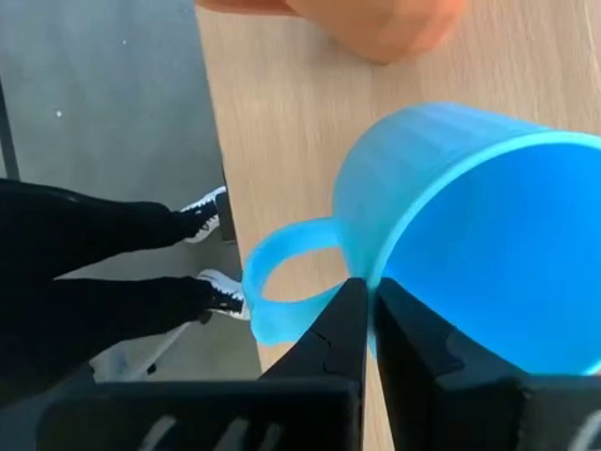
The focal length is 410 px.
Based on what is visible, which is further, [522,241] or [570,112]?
[570,112]

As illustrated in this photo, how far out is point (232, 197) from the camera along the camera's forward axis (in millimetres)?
243

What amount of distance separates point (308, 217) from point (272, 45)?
0.10 m

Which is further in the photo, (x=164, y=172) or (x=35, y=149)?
(x=35, y=149)

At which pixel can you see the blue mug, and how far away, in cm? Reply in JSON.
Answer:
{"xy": [515, 238], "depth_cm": 14.5}

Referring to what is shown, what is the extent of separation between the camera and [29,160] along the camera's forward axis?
1516mm

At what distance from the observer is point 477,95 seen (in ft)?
0.62

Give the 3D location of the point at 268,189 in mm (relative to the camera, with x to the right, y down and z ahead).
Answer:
(-18, -20, 233)

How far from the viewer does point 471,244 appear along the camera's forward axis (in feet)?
0.51

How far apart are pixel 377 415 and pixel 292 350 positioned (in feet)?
0.58

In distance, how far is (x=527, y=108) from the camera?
18.2 cm

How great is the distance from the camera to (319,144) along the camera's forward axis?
8.68 inches

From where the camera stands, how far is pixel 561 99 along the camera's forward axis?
0.579 ft

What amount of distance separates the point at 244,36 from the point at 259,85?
0.03 metres

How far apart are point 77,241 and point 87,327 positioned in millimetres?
160

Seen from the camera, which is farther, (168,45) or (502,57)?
(168,45)

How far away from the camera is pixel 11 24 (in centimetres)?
150.4

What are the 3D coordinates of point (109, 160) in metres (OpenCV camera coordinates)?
(-0.623, -0.211, 1.383)
